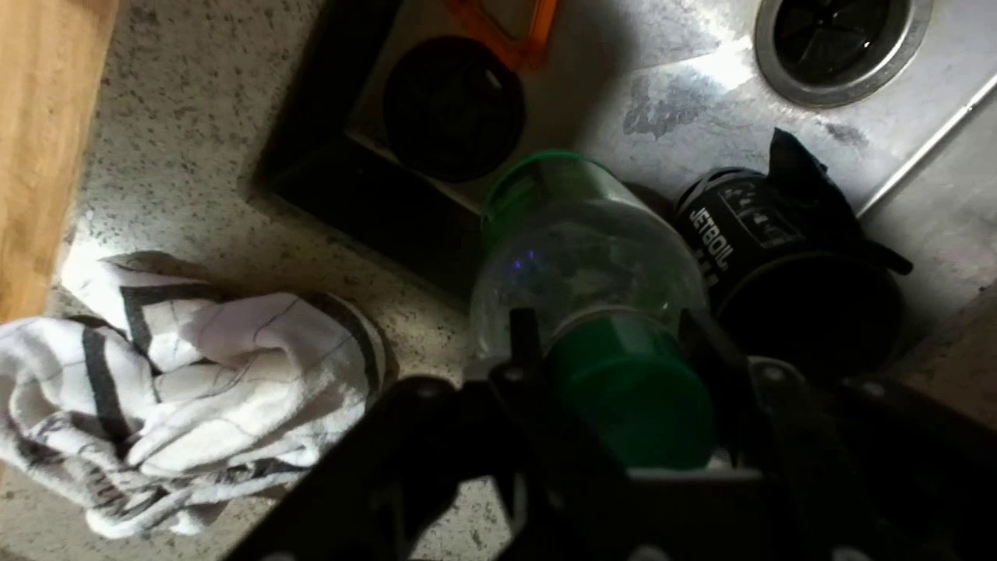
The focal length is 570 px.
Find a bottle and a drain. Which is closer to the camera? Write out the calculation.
Bottle: at (590, 262), depth: about 17.9 cm
Drain: at (836, 45), depth: about 40.7 cm
Compare the depths: 17.9 < 40.7
Closer to the camera: bottle
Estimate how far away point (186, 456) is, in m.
0.321
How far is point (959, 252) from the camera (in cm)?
36.1
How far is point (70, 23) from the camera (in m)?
1.159
